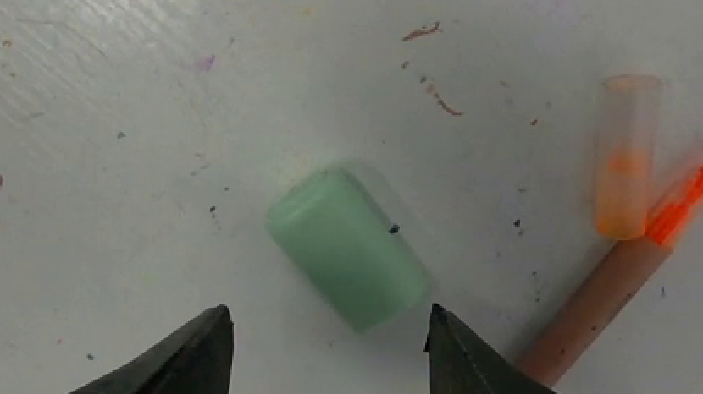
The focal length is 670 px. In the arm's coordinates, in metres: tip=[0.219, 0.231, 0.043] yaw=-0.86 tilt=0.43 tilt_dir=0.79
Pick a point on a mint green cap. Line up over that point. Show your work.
Mint green cap: pixel (327, 224)
Going straight down, the gripper lands at: (333, 279)
Offset right in the picture ≈ -0.002 m
Offset up in the picture ≈ 0.012 m
Picture right, in the arm's axes = (cos(yaw), sin(yaw)) = (cos(-0.86), sin(-0.86)) = (0.652, -0.758)
Picture up, in the arm's axes = (-sin(yaw), cos(yaw)) = (0.758, 0.652)
Move = offset right × picture right + offset up × picture up = -0.002 × (0.652, -0.758) + 0.012 × (0.758, 0.652) = (0.008, 0.009) m
Target = tip + move = (0.219, 0.231) + (0.008, 0.009) = (0.227, 0.240) m
Distance to move = √(0.008² + 0.009²) = 0.012 m
Lined up before the move (within 0.02 m)? 0.012 < 0.02, so yes
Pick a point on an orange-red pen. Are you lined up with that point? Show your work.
Orange-red pen: pixel (632, 261)
Going straight down, the gripper lands at: (333, 279)
Offset right in the picture ≈ 0.076 m
Offset up in the picture ≈ 0.003 m
Picture right, in the arm's axes = (cos(yaw), sin(yaw)) = (cos(-0.86), sin(-0.86)) = (0.652, -0.758)
Picture up, in the arm's axes = (-sin(yaw), cos(yaw)) = (0.758, 0.652)
Move = offset right × picture right + offset up × picture up = 0.076 × (0.652, -0.758) + 0.003 × (0.758, 0.652) = (0.052, -0.056) m
Target = tip + move = (0.219, 0.231) + (0.052, -0.056) = (0.271, 0.175) m
Distance to move = √(0.052² + (-0.056)²) = 0.076 m
Lined up (within 0.02 m)? 0.076 ≥ 0.02, so no
